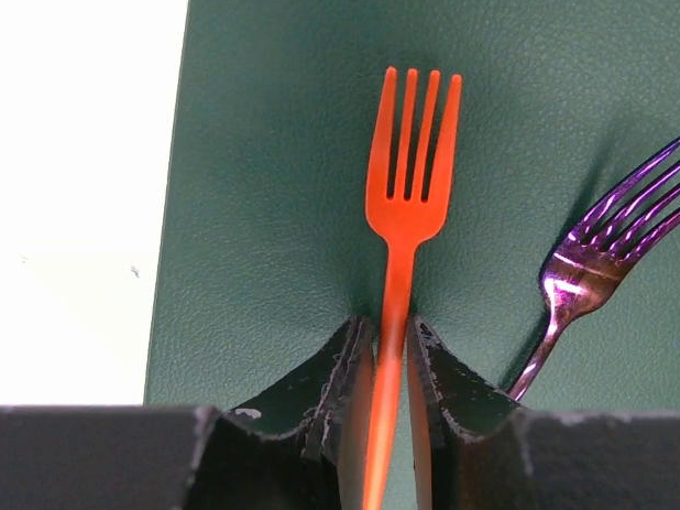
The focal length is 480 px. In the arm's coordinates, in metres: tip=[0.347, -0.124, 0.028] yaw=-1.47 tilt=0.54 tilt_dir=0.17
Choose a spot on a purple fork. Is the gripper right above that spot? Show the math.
Purple fork: pixel (604, 245)
Spot straight below the gripper: (388, 325)
Error right in the image ≈ 0.063 m
Error up in the image ≈ 0.027 m
Image right, in the arm's axes = (cos(yaw), sin(yaw)) = (cos(-1.47), sin(-1.47)) = (0.101, -0.995)
Image up, in the arm's axes = (-sin(yaw), cos(yaw)) = (0.995, 0.101)
Move = error right × image right + error up × image up = 0.063 × (0.101, -0.995) + 0.027 × (0.995, 0.101) = (0.033, -0.060) m
Goal = tip + move = (0.347, -0.124) + (0.033, -0.060) = (0.380, -0.184) m
Distance to move = √(0.033² + (-0.060)²) = 0.068 m
Lined up (within 0.02 m)? 0.068 ≥ 0.02, so no
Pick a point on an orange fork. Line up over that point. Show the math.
Orange fork: pixel (404, 217)
Spot straight below the gripper: (388, 325)
Error right in the image ≈ 0.005 m
Error up in the image ≈ 0.035 m
Image right, in the arm's axes = (cos(yaw), sin(yaw)) = (cos(-1.47), sin(-1.47)) = (0.101, -0.995)
Image up, in the arm's axes = (-sin(yaw), cos(yaw)) = (0.995, 0.101)
Move = error right × image right + error up × image up = 0.005 × (0.101, -0.995) + 0.035 × (0.995, 0.101) = (0.035, -0.001) m
Goal = tip + move = (0.347, -0.124) + (0.035, -0.001) = (0.382, -0.125) m
Distance to move = √(0.035² + (-0.001)²) = 0.035 m
Lined up before moving (within 0.02 m)? 0.035 ≥ 0.02, so no
